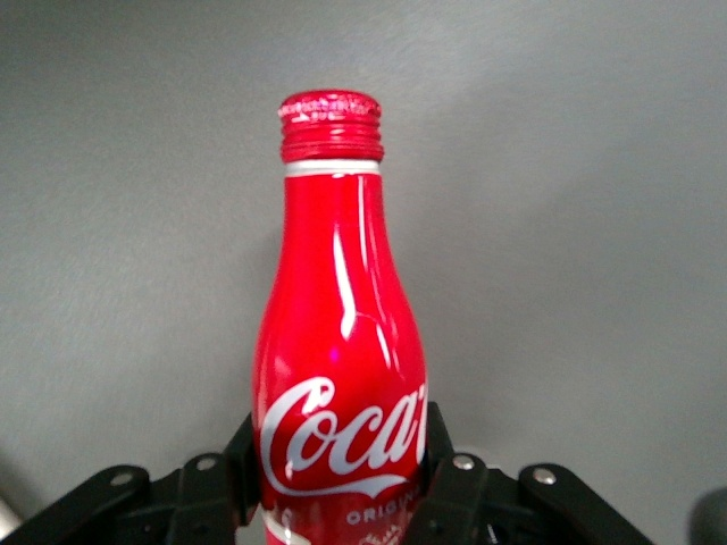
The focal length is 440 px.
How much distance separates the camera from the coke bottle seen at x=340, y=376, in cm? Return JSON.

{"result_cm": 10.3}

Camera-to-surface at x=275, y=369 range, in cm? Return JSON.

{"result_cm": 10.8}

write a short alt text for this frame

A red Coca-Cola bottle between two black gripper fingers against a plain grey background.

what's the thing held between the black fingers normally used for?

Holding a soft drink

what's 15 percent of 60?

9

Checking: how far is the surface at x=157, y=266 from the surface at x=311, y=412, in cm? Return JSON.

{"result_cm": 14.7}

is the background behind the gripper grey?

Yes, it's grey

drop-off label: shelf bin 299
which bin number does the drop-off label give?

The label gives bin 299.

